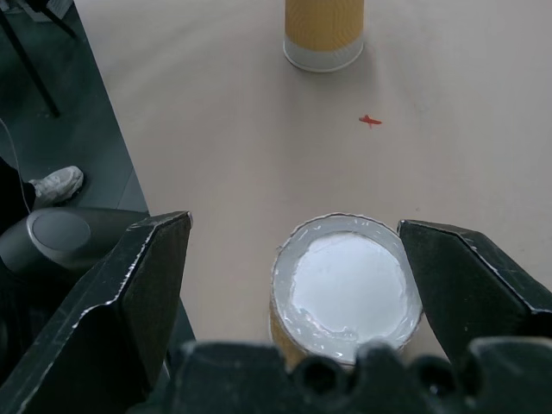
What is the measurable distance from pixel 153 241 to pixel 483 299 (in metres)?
0.068

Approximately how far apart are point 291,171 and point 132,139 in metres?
0.133

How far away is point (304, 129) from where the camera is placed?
0.263 metres

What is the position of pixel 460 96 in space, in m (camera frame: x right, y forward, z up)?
(0.148, 0.264, 0.085)

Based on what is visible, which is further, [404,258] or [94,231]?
[94,231]

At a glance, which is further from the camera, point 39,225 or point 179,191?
point 39,225

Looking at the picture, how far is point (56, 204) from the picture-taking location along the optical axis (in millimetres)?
1140

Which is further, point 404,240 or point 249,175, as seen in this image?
point 249,175

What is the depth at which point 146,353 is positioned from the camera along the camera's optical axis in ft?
0.212

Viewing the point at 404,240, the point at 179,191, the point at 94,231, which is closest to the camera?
the point at 404,240

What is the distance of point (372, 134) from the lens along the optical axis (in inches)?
10.01

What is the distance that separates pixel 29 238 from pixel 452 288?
1.320ft

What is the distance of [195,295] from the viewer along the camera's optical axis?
20.7 cm

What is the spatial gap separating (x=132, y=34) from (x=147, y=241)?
0.350m

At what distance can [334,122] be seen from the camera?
263 mm

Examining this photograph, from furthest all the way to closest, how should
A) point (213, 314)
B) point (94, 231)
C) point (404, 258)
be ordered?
point (94, 231), point (213, 314), point (404, 258)

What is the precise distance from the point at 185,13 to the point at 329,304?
0.355m

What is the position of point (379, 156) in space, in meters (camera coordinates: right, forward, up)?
(0.078, 0.243, 0.035)

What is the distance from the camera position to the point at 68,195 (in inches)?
45.60

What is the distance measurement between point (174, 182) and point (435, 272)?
7.98 inches

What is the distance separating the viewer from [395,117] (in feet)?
0.852

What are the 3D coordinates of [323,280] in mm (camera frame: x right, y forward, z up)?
(19, 125, -27)

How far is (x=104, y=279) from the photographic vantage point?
62mm
